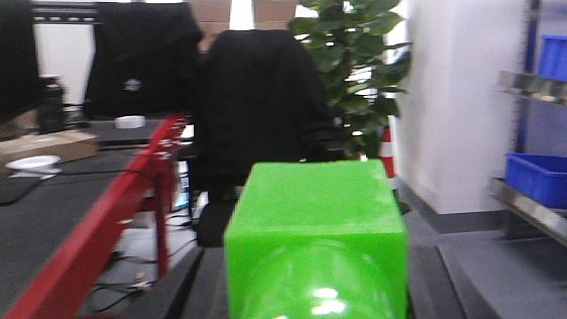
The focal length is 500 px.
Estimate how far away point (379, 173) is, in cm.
11.6
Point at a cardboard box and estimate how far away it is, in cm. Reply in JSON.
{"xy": [71, 144], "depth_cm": 133.5}
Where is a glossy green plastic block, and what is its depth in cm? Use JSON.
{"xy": [315, 237], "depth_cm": 8.7}
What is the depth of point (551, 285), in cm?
215.3
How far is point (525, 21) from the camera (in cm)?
231.6
